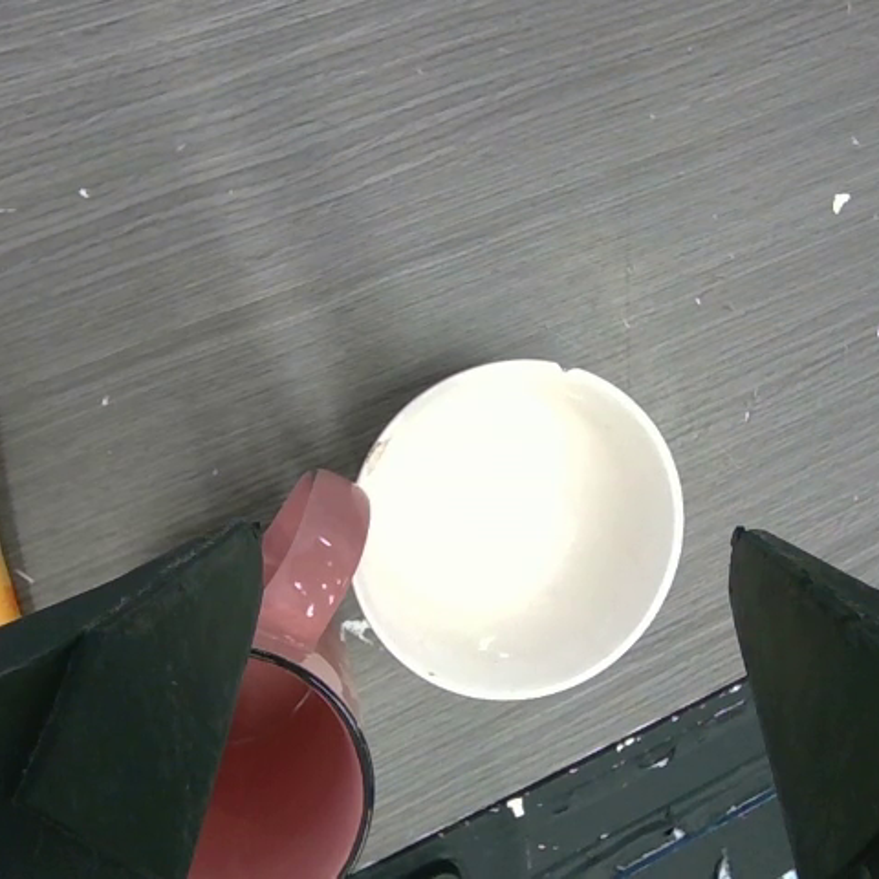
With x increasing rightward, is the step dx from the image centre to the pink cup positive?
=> No
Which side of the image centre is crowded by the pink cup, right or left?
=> Left
